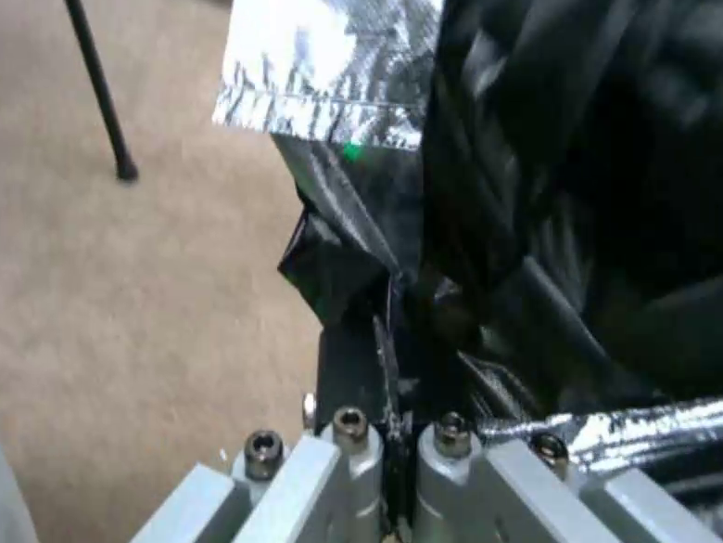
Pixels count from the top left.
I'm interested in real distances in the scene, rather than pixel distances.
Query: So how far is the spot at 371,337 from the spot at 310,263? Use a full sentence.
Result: The actual distance between the spot at 371,337 and the spot at 310,263 is close to 3.0 centimeters.
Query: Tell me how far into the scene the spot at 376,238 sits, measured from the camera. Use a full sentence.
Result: The range from the camera to the spot at 376,238 is 13.8 centimeters.
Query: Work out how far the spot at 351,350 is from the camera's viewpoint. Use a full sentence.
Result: Along the camera's viewing axis, the spot at 351,350 is 12.7 centimeters out.
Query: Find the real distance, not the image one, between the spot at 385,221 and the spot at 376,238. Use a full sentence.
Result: As the crow flies, the spot at 385,221 to the spot at 376,238 is 0.5 centimeters.
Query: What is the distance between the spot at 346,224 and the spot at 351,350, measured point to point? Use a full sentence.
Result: Measured in 3D, the distance from the spot at 346,224 to the spot at 351,350 is 3.0 centimeters.
